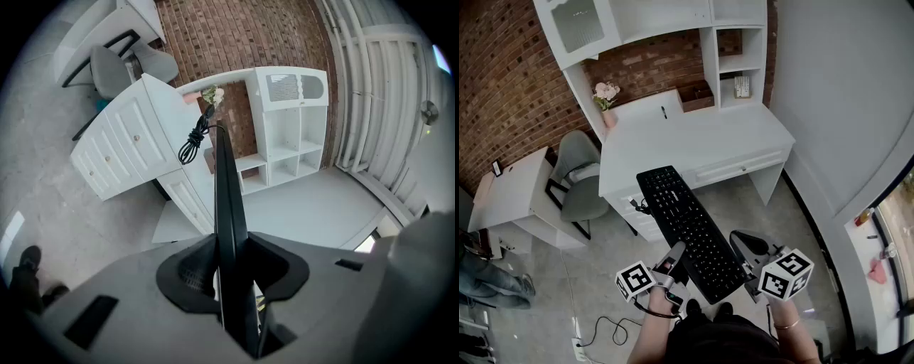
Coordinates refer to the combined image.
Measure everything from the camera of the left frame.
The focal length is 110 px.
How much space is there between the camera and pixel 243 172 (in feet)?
4.14

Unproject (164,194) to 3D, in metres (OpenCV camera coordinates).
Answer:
(-0.810, 0.175, 1.261)

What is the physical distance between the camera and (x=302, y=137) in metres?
1.03

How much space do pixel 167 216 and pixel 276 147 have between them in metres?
1.39

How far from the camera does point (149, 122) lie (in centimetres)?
32.2

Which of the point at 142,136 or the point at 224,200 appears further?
the point at 142,136

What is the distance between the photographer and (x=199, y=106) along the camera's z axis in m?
0.79

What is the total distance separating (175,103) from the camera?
482mm

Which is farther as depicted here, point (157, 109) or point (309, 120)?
point (309, 120)

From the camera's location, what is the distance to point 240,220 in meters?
0.11

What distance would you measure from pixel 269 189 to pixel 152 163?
1347mm

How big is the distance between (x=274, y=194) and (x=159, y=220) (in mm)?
1427

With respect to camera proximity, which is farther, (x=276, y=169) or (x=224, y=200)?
(x=276, y=169)

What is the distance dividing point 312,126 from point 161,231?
1.93 m

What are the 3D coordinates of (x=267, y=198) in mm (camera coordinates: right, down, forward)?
(507, 219, 1317)

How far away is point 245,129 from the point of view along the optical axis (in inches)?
40.29

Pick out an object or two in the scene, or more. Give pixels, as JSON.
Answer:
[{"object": "coiled cable", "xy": [192, 143]}, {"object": "keyboard", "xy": [225, 192]}]

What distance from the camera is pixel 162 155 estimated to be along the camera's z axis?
0.41 m
